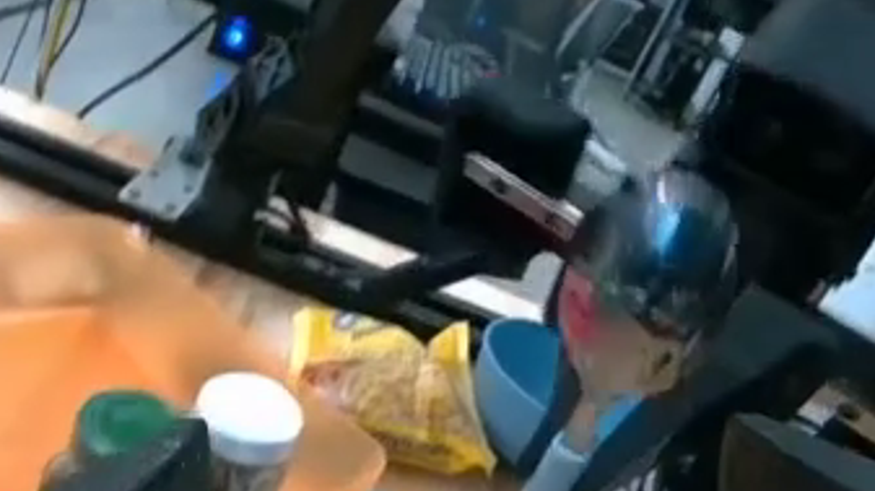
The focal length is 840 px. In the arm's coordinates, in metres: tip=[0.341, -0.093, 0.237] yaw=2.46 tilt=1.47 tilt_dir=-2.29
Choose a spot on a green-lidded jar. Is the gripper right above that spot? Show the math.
Green-lidded jar: pixel (123, 416)
Where the gripper would land: below the picture
Offset right in the picture ≈ -0.060 m
Offset up in the picture ≈ 0.173 m
Picture right, in the arm's axes = (cos(yaw), sin(yaw)) = (cos(2.46), sin(2.46)) = (-0.777, 0.630)
Picture up, in the arm's axes = (-sin(yaw), cos(yaw)) = (-0.630, -0.777)
Move = offset right × picture right + offset up × picture up = -0.060 × (-0.777, 0.630) + 0.173 × (-0.630, -0.777) = (-0.062, -0.172) m
Target = tip + move = (0.341, -0.093) + (-0.062, -0.172) = (0.279, -0.265) m
Length of the move = √((-0.062)² + (-0.172)²) = 0.183 m
Lined up (within 0.02 m)? 0.183 ≥ 0.02, so no
